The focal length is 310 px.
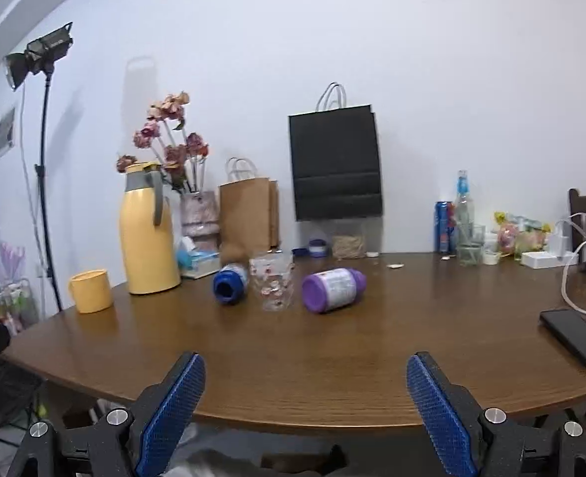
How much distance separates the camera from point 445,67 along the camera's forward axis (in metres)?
0.83

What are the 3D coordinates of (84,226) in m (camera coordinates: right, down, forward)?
(-1.006, -0.085, 1.227)

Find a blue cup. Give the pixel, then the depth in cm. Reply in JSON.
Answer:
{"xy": [231, 284], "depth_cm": 55.0}

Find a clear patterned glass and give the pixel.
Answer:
(271, 282)

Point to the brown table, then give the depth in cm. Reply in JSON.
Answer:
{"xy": [360, 355], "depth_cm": 33.5}

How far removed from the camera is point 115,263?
1208mm

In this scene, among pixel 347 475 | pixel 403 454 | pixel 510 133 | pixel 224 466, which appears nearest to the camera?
pixel 347 475

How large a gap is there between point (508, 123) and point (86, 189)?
1749mm

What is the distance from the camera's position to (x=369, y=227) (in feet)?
3.16

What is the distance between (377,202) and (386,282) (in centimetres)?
26.9

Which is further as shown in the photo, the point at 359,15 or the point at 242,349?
the point at 359,15

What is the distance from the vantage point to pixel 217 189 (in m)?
1.05

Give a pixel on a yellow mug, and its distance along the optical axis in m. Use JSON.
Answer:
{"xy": [90, 290], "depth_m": 0.537}

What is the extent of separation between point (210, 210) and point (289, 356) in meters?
0.73

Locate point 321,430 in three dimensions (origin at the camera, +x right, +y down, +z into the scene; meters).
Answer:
(0.023, 0.160, 0.219)

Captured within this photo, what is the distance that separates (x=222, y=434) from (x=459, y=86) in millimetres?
1586

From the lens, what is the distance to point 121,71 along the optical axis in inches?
42.57

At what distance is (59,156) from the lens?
122.0 cm

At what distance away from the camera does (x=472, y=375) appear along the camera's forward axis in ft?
0.84

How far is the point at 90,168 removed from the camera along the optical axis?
117.6 centimetres

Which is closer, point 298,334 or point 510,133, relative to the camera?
point 298,334

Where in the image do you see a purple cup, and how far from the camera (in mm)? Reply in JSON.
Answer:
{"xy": [333, 290], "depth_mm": 462}

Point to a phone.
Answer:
[579,336]
